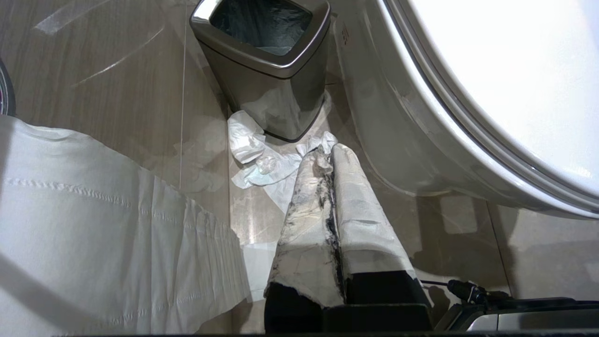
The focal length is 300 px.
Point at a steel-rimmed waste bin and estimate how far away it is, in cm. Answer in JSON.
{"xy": [263, 36], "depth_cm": 64.2}
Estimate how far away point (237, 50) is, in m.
0.498
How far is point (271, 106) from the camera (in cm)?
62.5
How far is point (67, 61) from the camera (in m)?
0.246
